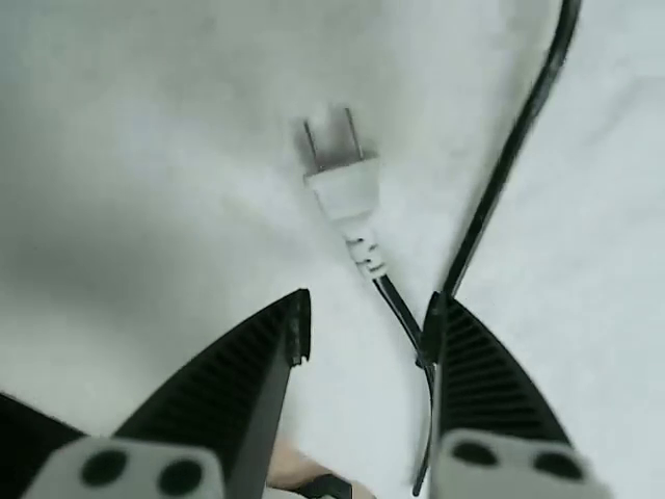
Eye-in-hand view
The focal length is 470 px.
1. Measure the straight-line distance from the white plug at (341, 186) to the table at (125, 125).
2.7 inches
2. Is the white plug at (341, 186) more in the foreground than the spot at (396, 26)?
no
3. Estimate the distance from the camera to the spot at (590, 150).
5.8 inches
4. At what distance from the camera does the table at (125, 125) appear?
5.8 inches
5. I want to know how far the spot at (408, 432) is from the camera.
8.0 inches
